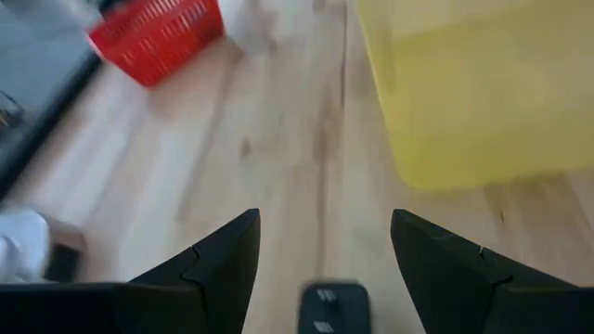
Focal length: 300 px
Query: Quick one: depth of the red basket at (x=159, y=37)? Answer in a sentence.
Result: Relative to the camera, the red basket at (x=159, y=37) sits at a depth of 334 mm.
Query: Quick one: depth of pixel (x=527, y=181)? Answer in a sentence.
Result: Relative to the camera, pixel (x=527, y=181) sits at a depth of 175 mm.
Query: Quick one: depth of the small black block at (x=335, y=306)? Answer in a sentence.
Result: Relative to the camera, the small black block at (x=335, y=306) sits at a depth of 128 mm.
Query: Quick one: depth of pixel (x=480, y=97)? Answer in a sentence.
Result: Relative to the camera, pixel (x=480, y=97) sits at a depth of 217 mm.
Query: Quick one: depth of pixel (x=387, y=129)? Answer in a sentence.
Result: Relative to the camera, pixel (x=387, y=129) sits at a depth of 226 mm.
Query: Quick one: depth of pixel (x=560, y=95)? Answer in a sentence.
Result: Relative to the camera, pixel (x=560, y=95) sits at a depth of 199 mm.
